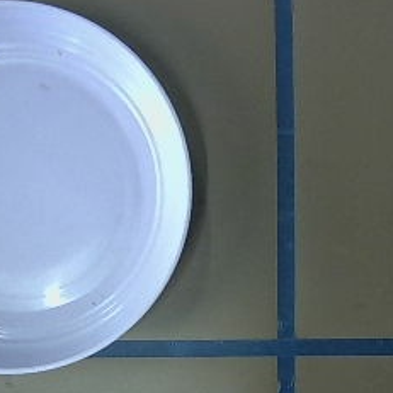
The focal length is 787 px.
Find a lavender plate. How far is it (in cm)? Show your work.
Location: (6, 186)
Opposite edges: (7, 1), (7, 373)
Size in the image = 373 - 1 = 372 px
Actual size ≈ 20.0 cm
Depth = focal length · actual size / size in the image = 787 · 20.0 / 372 = 42.3 cm
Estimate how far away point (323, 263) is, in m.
0.446
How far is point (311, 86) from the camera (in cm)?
44.1
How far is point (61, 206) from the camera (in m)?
0.445
